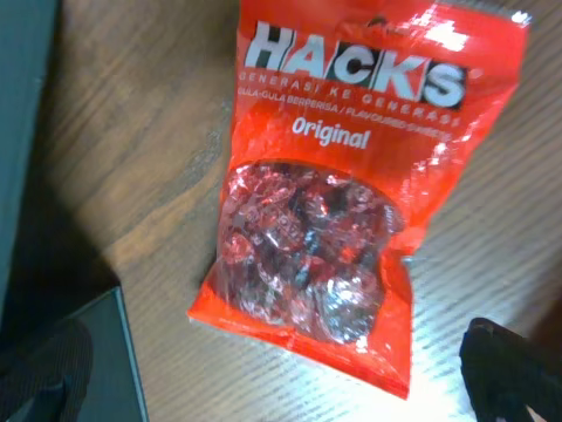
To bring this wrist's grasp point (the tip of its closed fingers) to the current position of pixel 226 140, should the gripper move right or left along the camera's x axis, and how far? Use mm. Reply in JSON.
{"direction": "left", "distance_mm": 25}

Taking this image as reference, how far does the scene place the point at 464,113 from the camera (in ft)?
0.470

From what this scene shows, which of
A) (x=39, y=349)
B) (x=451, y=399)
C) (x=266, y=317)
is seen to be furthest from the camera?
(x=451, y=399)

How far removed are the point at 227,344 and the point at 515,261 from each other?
151 mm

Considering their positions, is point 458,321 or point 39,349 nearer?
point 39,349

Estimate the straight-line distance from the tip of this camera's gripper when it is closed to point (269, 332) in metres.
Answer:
0.085

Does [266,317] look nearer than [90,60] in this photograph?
Yes

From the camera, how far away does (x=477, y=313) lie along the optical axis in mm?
180

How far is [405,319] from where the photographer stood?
161mm

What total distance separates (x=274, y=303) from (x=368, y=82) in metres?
0.099

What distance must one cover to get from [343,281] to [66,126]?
0.169m

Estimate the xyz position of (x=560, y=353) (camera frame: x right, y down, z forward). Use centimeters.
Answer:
(12.9, 6.6, 17.6)

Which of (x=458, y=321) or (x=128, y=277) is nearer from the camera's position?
(x=458, y=321)

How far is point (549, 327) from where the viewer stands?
17.4 cm

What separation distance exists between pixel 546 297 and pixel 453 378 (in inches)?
2.30

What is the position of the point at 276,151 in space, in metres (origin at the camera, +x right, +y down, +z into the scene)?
(-0.002, -0.024, 0.153)

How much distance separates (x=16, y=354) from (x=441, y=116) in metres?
0.146

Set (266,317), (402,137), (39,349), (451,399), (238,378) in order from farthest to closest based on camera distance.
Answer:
(238,378) > (451,399) > (266,317) > (402,137) > (39,349)

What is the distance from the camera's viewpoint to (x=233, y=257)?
0.549 ft

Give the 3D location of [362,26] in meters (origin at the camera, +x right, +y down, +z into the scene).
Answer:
(0.032, -0.072, 0.148)

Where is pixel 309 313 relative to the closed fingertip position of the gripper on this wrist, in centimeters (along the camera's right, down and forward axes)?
(1.4, 0.9, 6.7)

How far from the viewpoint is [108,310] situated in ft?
0.678

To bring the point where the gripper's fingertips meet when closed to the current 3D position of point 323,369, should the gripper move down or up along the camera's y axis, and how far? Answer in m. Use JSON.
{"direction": "down", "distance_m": 0.051}

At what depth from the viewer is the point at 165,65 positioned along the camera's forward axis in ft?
0.609

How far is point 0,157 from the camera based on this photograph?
16.6 cm

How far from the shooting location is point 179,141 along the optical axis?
7.59 inches

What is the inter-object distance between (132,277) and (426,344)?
0.532ft
